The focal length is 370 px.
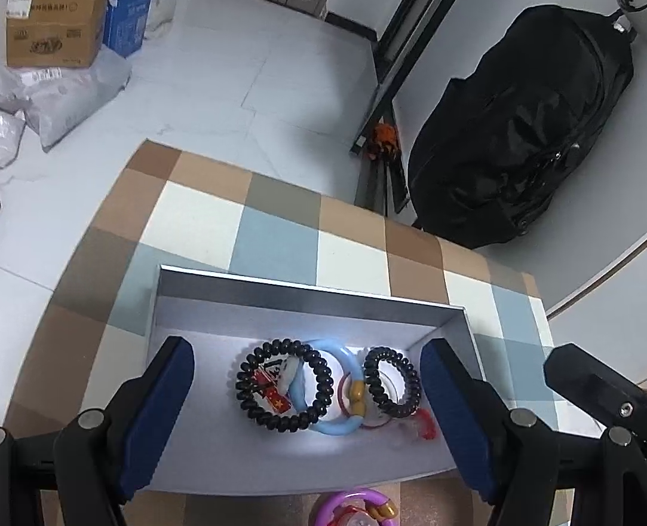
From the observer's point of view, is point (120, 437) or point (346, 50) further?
point (346, 50)

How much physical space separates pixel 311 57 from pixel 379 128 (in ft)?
2.205

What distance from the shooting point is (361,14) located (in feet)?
6.410

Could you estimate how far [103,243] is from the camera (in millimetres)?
206

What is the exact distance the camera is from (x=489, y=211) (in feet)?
1.643

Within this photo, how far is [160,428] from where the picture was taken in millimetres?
79

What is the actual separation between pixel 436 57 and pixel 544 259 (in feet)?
2.884

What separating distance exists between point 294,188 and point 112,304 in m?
0.182

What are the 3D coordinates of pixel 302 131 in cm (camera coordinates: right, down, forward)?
(-6.4, -41.7, 112.2)

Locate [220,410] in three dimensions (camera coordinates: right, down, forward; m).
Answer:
(-0.055, 0.081, 0.183)

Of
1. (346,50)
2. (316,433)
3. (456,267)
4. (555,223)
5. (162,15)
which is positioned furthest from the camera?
(346,50)

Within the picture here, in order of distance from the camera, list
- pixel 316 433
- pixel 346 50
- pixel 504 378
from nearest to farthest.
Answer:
pixel 316 433 < pixel 504 378 < pixel 346 50

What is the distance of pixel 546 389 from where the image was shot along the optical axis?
29.7 centimetres

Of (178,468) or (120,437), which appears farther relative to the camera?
(178,468)

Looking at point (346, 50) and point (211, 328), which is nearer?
point (211, 328)

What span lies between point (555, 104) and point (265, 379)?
1.491 ft

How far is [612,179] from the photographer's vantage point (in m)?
0.391

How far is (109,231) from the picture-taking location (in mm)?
212

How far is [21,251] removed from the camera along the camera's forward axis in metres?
0.544

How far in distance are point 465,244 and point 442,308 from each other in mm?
378

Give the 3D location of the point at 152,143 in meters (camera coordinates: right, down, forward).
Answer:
(-0.142, -0.099, 0.272)

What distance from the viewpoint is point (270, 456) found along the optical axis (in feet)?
0.585

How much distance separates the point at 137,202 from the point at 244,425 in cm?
16.7
